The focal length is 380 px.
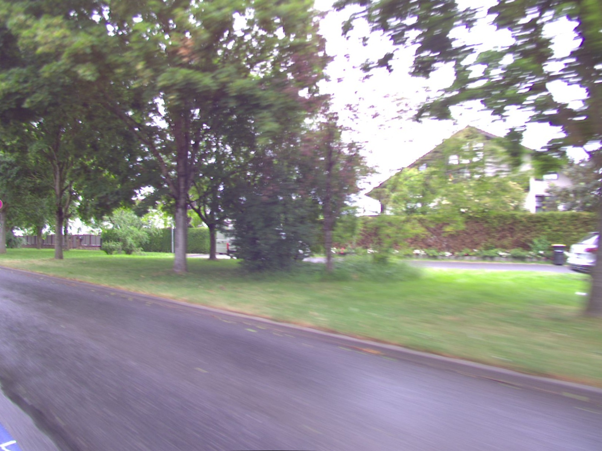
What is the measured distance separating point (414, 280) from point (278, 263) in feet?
13.3

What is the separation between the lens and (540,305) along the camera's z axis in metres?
7.48

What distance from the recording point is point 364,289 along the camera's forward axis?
31.6 ft

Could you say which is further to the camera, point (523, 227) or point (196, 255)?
point (196, 255)

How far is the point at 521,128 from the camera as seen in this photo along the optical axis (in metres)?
8.92

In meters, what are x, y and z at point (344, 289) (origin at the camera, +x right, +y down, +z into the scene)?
(1.07, 1.58, 9.53)

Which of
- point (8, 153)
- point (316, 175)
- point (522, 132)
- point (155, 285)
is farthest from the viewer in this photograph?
point (8, 153)

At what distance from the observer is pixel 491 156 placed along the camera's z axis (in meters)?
9.90

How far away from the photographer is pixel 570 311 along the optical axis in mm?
6700

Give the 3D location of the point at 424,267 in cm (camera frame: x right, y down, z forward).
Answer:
(376, 126, 1177)

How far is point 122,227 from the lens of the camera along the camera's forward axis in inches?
1172

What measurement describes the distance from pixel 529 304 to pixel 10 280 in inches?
602

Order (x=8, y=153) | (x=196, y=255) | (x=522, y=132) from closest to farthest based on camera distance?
(x=522, y=132) → (x=8, y=153) → (x=196, y=255)

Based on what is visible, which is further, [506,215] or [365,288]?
[506,215]

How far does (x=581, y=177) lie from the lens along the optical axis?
74.6 ft

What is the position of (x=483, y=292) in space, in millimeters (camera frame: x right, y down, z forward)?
(4441, 1598, 9539)

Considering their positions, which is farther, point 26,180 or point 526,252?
point 526,252

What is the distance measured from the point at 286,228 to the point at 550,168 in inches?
263

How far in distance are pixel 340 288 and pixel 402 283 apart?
2115mm

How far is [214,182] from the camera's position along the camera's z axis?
1676 centimetres

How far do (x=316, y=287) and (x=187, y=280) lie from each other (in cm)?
422

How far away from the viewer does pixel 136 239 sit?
93.7 feet

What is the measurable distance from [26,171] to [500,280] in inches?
984
